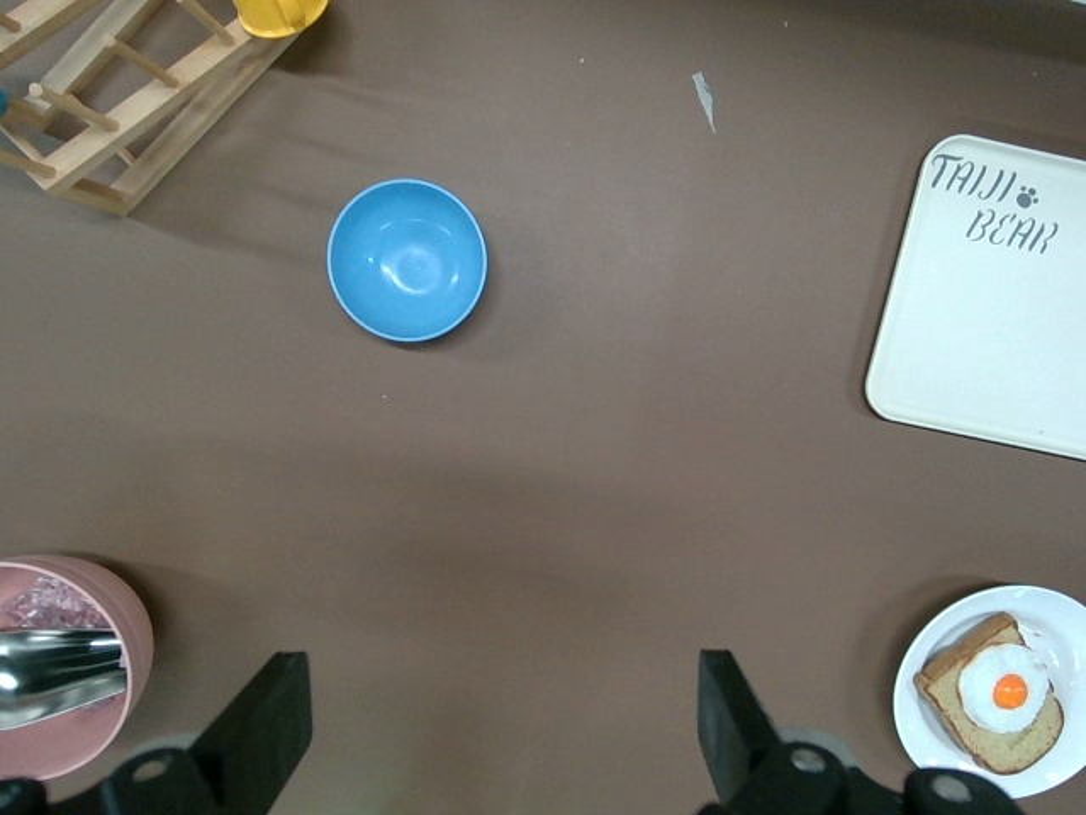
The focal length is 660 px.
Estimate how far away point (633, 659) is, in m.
0.652
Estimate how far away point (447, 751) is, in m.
0.662
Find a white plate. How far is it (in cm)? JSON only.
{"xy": [1049, 618], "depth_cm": 63.1}
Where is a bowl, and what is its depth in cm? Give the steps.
Pixel: (404, 245)
Endpoints: (407, 179), (407, 342)
Span in the image = 342 − 179 = 163 px
Actual span ≈ 13.7 cm
Distance = focal length × actual span ÷ span in the image = 660 × 13.7 ÷ 163 = 55.5 cm
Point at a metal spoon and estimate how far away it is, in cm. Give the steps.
Pixel: (55, 671)
Endpoints: (63, 630), (63, 712)
Span in the image = 712 − 630 = 82 px
Actual span ≈ 7.2 cm
Distance = focal length × actual span ÷ span in the image = 660 × 7.2 ÷ 82 = 58.0 cm
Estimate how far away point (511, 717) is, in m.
0.658
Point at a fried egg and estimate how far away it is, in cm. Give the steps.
Pixel: (1005, 680)
Endpoints: (1003, 644), (1003, 732)
Span in the image = 732 − 644 = 88 px
Actual span ≈ 8.8 cm
Distance = focal length × actual span ÷ span in the image = 660 × 8.8 ÷ 88 = 66.0 cm
